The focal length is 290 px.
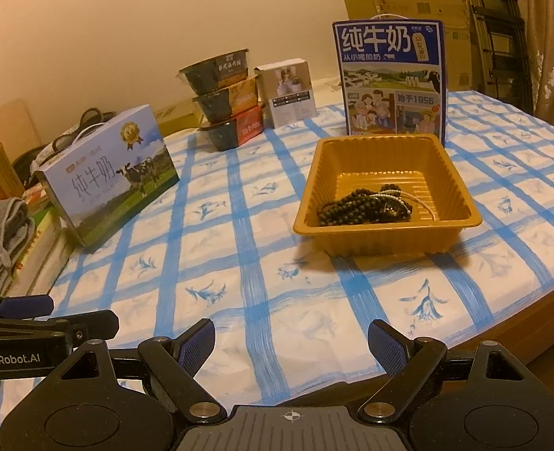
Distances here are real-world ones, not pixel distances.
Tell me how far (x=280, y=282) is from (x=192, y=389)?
28.5cm

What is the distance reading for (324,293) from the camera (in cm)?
31.5

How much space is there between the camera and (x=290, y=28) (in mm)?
1170

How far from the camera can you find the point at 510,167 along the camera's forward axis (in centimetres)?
44.7

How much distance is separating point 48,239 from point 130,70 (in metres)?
1.002

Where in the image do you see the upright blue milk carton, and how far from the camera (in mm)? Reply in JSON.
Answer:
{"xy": [392, 76], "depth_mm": 513}

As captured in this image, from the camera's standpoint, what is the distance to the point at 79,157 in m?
0.463

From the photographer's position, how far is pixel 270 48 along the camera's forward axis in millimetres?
1209

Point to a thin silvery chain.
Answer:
[419,201]

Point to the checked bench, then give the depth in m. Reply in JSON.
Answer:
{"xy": [253, 264], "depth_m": 0.383}

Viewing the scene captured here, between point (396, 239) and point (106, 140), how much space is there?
54.1 cm

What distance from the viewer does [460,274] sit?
0.946 feet

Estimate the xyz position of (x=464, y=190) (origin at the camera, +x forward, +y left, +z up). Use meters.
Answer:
(0.309, -0.226, 0.048)

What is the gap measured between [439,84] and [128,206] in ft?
2.204

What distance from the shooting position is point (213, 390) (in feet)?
0.817

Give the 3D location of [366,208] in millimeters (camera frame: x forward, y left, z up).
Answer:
(360, -111, 22)

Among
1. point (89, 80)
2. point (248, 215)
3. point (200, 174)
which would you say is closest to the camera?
point (248, 215)

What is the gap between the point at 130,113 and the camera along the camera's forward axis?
0.544 m

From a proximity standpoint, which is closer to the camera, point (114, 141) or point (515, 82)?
point (114, 141)

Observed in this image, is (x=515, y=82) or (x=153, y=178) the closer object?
(x=153, y=178)
